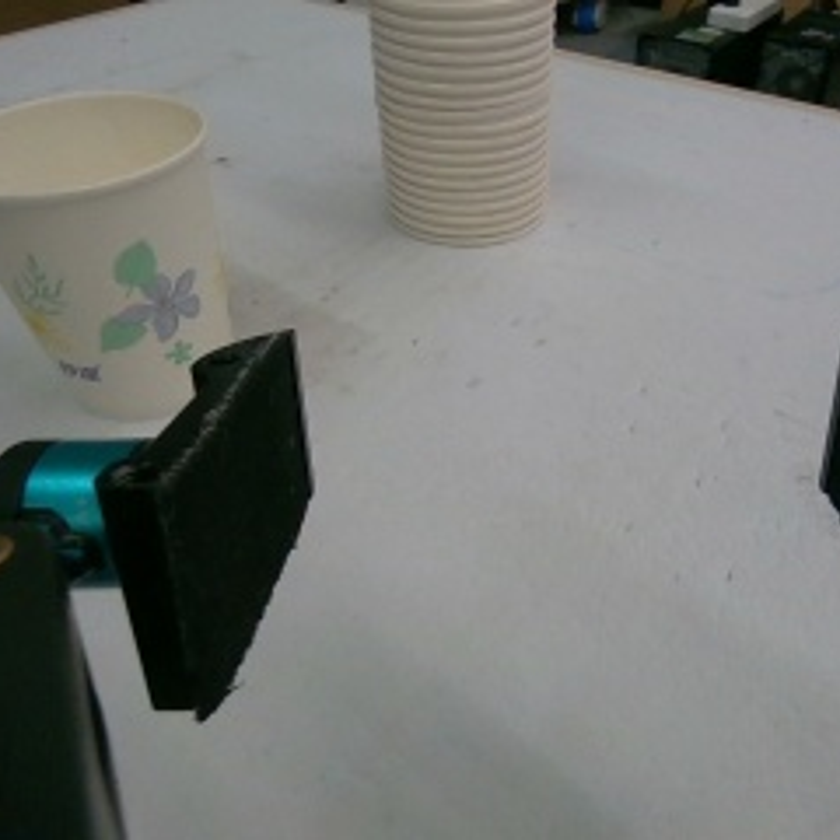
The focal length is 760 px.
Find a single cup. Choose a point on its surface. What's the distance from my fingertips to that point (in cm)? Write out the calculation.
Where the fingertips would meet: at (566, 463), depth ≈ 11.2 cm
Single cup: at (89, 246), depth ≈ 19.5 cm
Ahead = object depth − fingertip depth = 19.5 − 11.2 = 8.3 cm
Right of the fingertips ≈ -11.6 cm
Down from the fingertips ≈ -5.1 cm
Distance = √(ahead² + right² + down²) = √(8.3² + (-11.6)² + (-5.1)²) = 15.1 cm
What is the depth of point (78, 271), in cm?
20.0
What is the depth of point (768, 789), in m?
0.16
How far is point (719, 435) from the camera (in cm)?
23.4
